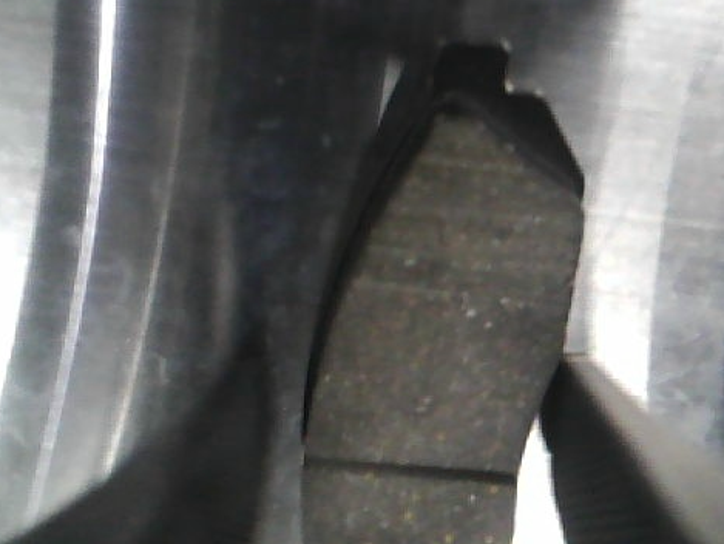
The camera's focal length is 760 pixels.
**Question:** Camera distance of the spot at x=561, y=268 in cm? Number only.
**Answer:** 9.5

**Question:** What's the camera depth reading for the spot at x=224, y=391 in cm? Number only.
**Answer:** 10.6

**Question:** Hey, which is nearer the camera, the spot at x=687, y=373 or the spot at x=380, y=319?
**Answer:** spot at x=380, y=319

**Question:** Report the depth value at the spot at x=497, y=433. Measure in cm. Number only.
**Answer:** 10.3

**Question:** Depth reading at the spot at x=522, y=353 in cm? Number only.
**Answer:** 9.9

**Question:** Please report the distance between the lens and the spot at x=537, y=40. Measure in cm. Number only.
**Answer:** 10.7

